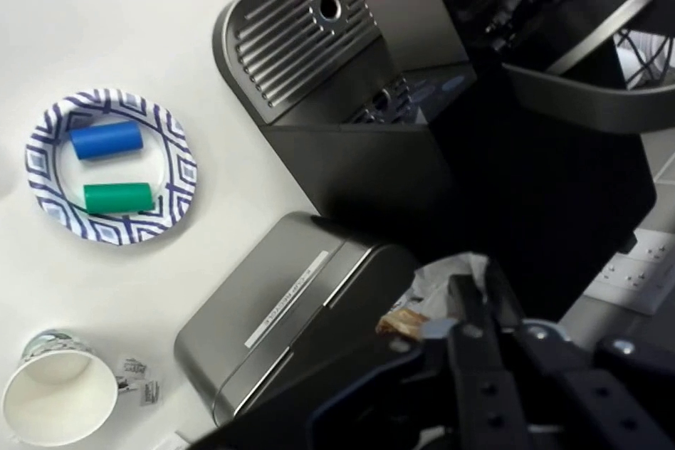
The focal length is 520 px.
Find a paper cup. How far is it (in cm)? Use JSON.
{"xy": [58, 399], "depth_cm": 51.6}
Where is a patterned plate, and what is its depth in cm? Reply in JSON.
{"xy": [122, 228], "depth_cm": 53.6}
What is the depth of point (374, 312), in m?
0.491
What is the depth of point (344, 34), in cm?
61.4
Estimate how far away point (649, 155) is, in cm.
77.1
